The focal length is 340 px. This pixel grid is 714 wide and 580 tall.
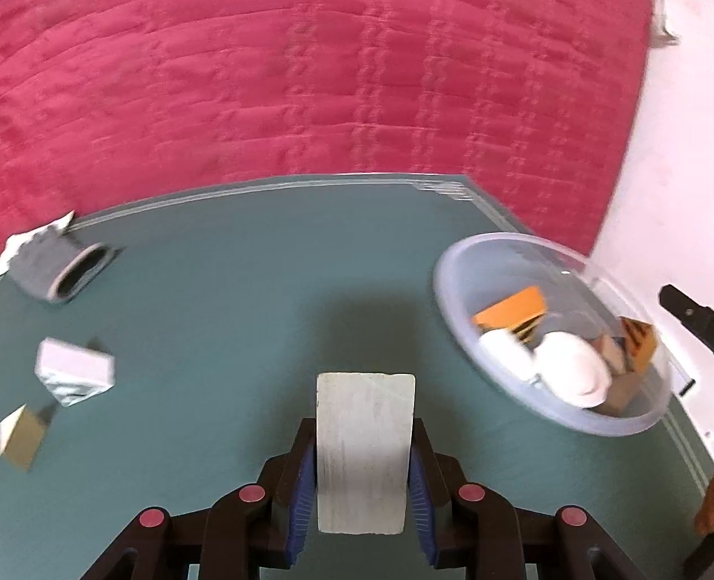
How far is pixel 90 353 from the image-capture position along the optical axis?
0.626 ft

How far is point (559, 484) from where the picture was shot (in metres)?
0.157

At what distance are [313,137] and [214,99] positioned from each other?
0.511 ft

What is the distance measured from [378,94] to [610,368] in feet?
1.492

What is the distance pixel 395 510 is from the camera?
93 mm

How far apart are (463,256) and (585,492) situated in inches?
8.18

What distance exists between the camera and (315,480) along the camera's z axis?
94mm

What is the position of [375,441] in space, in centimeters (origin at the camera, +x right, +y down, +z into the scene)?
(0.5, 4.5, 9.5)

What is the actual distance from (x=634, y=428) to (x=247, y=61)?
0.554 m

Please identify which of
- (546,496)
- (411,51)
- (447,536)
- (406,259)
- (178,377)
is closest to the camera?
(447,536)

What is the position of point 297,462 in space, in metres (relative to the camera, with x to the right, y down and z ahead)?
(-0.017, 0.047, 0.085)

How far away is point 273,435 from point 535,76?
0.662 metres

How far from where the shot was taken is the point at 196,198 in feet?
1.366

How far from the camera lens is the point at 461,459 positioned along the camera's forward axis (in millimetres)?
172

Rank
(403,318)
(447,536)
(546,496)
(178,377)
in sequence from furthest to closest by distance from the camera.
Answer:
(403,318)
(178,377)
(546,496)
(447,536)

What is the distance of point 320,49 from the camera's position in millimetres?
388

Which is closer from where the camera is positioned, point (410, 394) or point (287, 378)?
point (410, 394)

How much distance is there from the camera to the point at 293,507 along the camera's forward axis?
6.7cm

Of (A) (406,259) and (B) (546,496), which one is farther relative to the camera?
(A) (406,259)

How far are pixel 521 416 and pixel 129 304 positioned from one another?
322mm

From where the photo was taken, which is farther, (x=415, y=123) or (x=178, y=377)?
(x=415, y=123)

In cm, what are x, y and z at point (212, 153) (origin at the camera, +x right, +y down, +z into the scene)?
(-20.2, -20.0, 43.2)

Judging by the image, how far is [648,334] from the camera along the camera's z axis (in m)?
0.210
